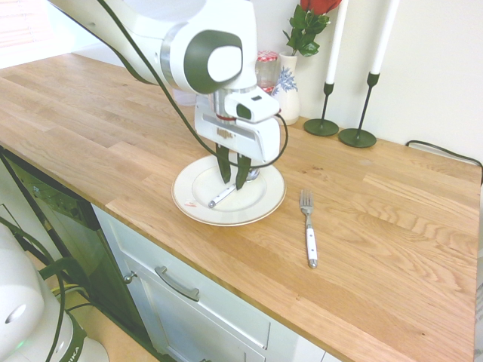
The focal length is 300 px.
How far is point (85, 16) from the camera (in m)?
0.360
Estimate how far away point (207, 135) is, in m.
0.610
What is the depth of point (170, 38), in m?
0.399
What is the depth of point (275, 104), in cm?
50.5
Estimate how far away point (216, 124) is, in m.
0.576
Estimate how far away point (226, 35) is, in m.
0.407
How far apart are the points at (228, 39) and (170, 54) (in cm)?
8.0
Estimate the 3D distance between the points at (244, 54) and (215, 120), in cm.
16.4
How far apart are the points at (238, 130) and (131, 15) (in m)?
0.239
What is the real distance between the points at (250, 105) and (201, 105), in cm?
13.8
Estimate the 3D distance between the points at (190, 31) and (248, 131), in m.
0.191
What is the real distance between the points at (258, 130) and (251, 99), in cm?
5.6
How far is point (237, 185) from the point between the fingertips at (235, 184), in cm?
2.3
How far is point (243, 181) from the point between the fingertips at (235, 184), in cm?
3.0
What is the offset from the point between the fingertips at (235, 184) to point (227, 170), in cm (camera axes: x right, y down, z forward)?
-1.6, -2.9, -1.5
